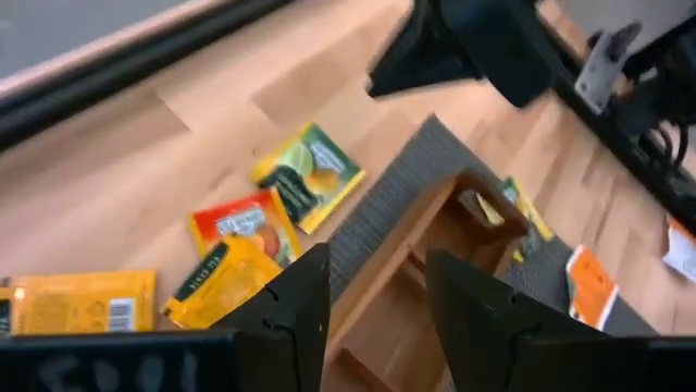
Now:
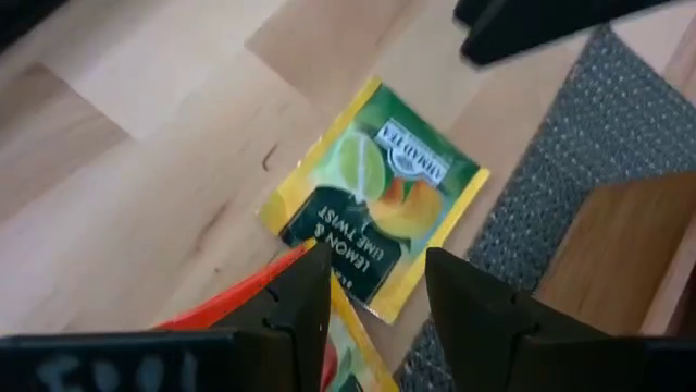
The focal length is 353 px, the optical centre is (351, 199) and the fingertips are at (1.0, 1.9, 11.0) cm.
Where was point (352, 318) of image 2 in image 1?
[290, 229]
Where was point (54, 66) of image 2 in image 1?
[160, 93]
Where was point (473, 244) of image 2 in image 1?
[356, 206]
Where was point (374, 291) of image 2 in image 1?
[302, 218]
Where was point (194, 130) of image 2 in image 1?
[219, 131]
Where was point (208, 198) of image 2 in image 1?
[222, 163]
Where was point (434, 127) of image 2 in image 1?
[340, 148]
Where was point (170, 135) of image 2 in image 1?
[208, 132]
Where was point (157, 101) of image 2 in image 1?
[204, 116]
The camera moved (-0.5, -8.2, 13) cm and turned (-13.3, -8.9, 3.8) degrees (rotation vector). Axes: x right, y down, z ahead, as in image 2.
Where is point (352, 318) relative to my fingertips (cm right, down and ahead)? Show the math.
In image 1: (290, 229)
Lens distortion: small
Without the rotation = (290, 229) rotated by (13.3, 8.9, -3.8) degrees = (345, 149)
Disparity in y = 149 - 318 = -169 px
Pixels from centre = 149 - 199 = -50 px
Depth = (focal length * move down - pixels from centre * move ahead) / disparity = (353 * (-8.2) - (-50) * 13) / (-169) = (-2894.6 - (-650)) / (-169) = -2244.6 / (-169) = 13.3 cm
Right of the camera = (x - centre x) * depth / focal length = (352 - 351) * 13.3 / 353 = 0.0 cm
Down from the camera = (y - centre y) * depth / focal length = (318 - 199) * 13.3 / 353 = 4.5 cm
From the fingertips = (right, down, depth) - fingertips = (0.0, 4.5, 13.3) - (1.0, 1.9, 11.0) = (-1.0, 2.6, 2.3) cm
Would the fingertips close on that exact spot? no
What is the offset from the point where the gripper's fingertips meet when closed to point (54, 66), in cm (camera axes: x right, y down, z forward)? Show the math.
In image 1: (160, 93)
Lens distortion: small
Without the rotation = (160, 93) rotated by (13.3, 8.9, -3.8) degrees = (202, 19)
Disparity in x = 202 - 54 = 148 px
Pixels from centre = 202 - 351 = -149 px
Depth = (focal length * move right - pixels from centre * move ahead) / disparity = (353 * (-0.5) - (-149) * 13) / 148 = (-176.5 - (-1937)) / 148 = 1760.5 / 148 = 11.9 cm
Right of the camera = (x - centre x) * depth / focal length = (54 - 351) * 11.9 / 353 = -10.0 cm
Down from the camera = (y - centre y) * depth / focal length = (66 - 199) * 11.9 / 353 = -4.5 cm
From the fingertips = (right, down, depth) - fingertips = (-10.0, -4.5, 11.9) - (1.0, 1.9, 11.0) = (-11.0, -6.4, 0.9) cm
Would the fingertips close on that exact spot? no
